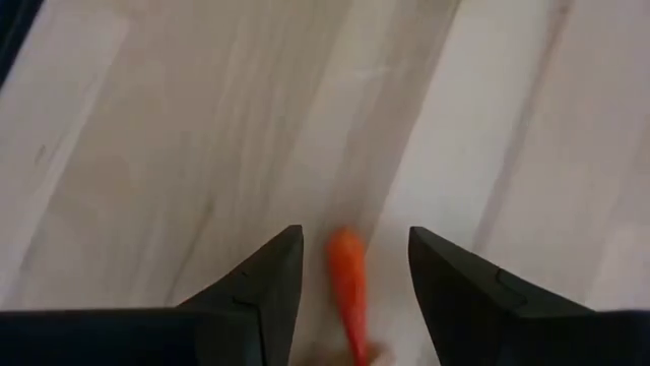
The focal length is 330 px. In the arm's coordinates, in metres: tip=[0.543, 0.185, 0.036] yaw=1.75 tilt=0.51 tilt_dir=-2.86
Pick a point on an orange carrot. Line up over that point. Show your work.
Orange carrot: pixel (346, 264)
Going straight down, the gripper lands at: (356, 239)
Error right in the image ≈ -0.004 m
Error up in the image ≈ -0.009 m
Image right, in the arm's axes = (cos(yaw), sin(yaw)) = (cos(1.75), sin(1.75)) = (-0.178, 0.984)
Image up, in the arm's axes = (-sin(yaw), cos(yaw)) = (-0.984, -0.178)
Move = error right · image right + error up · image up = -0.004 · (-0.178, 0.984) + (-0.009) · (-0.984, -0.178) = (0.010, -0.002) m
Target = tip + move = (0.543, 0.185) + (0.010, -0.002) = (0.553, 0.183) m
Distance to move = √(0.010² + (-0.002)²) = 0.010 m
Lined up already (within 0.02 m)? 0.010 < 0.02, so yes
